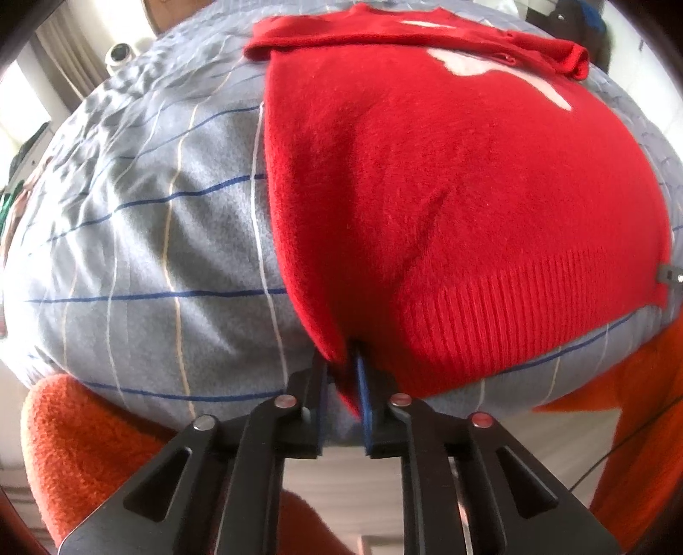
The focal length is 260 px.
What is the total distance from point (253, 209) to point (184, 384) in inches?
3.31

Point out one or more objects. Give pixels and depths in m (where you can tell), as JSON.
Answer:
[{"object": "grey checked bedsheet", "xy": [141, 238], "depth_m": 0.104}, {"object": "orange fleece blanket", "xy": [86, 448]}, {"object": "red knitted sweater", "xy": [448, 192], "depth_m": 0.106}]

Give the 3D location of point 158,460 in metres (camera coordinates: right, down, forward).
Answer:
(-0.049, 0.048, 0.047)

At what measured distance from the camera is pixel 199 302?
102 millimetres

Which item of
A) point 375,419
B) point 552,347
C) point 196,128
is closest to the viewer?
point 375,419

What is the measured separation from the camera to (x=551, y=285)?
0.10 metres

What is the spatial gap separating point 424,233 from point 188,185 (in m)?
0.11

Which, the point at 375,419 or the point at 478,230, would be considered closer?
the point at 375,419

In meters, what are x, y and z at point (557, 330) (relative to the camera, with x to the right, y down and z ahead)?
(0.108, 0.023, 0.097)

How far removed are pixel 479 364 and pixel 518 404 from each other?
1.74 inches

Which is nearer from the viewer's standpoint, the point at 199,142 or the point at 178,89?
the point at 199,142

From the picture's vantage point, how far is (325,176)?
108 mm

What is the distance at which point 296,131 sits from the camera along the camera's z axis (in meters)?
0.11

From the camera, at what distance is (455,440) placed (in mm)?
64

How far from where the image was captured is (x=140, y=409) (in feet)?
0.33

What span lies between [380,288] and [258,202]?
6.3 cm

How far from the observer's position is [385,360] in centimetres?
10.3

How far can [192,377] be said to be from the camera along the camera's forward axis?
0.10 metres
